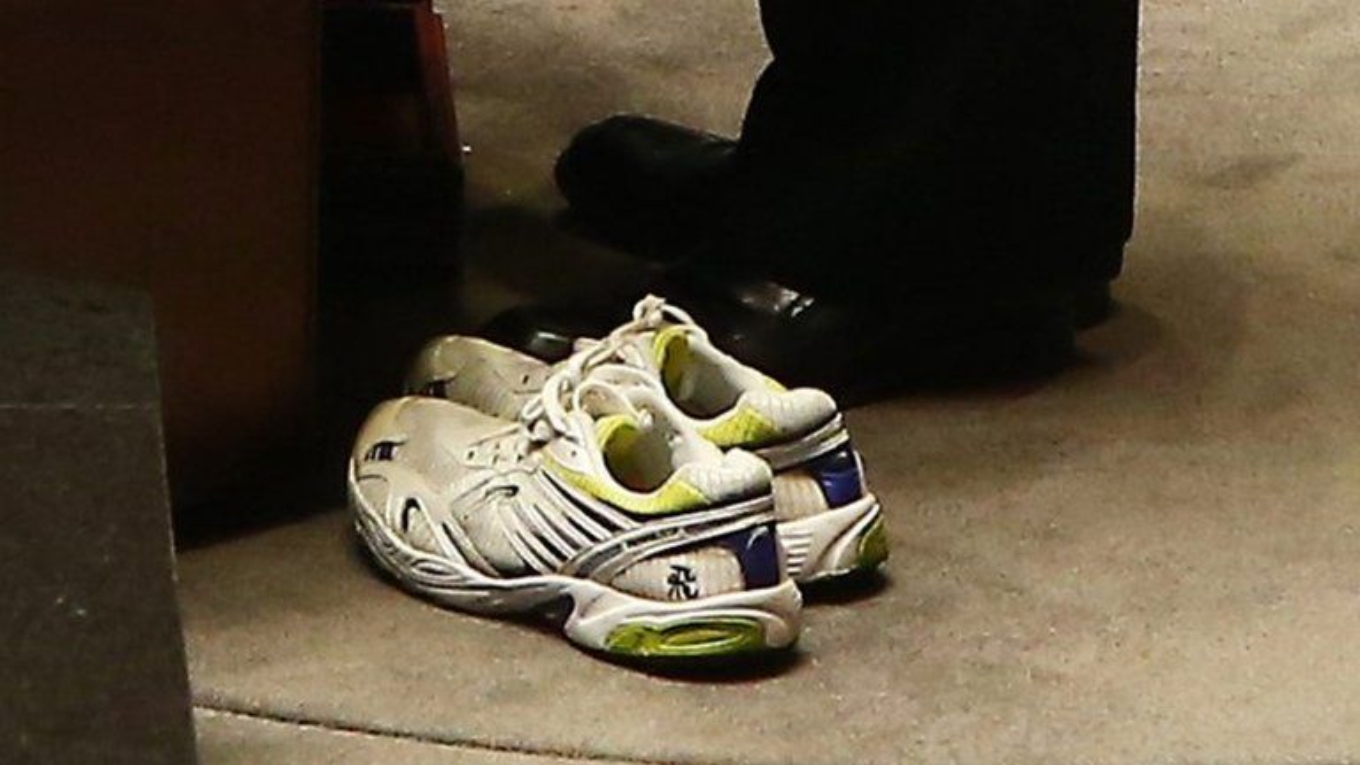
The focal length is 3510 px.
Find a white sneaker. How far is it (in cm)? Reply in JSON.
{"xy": [712, 411], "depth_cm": 193.0}
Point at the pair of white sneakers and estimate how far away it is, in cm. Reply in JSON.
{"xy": [615, 489], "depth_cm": 179.1}
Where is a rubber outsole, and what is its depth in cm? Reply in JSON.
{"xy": [594, 604], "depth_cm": 179.6}
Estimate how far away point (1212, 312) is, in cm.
232.1
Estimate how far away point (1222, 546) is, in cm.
194.8
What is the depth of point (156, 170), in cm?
185.2
